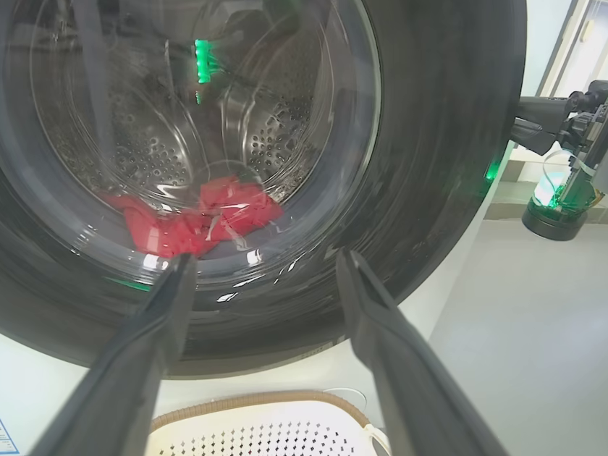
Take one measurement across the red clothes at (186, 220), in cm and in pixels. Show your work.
True span ~ 16.0 cm
Endpoints: (129, 230), (279, 205)
Span in the image = sqrt((279 - 129)**2 + (230 - 205)**2) = 152 px
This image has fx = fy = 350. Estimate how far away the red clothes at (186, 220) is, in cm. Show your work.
Distance = focal length * true span / span in the image = 350 * 16.0 / 152 = 36.8 cm
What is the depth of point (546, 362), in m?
0.730
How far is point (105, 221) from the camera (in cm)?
35.5
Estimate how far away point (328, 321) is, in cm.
33.8
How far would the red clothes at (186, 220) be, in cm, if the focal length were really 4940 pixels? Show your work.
Distance = focal length * true span / span in the image = 4940 * 16.0 / 152 = 520.0 cm
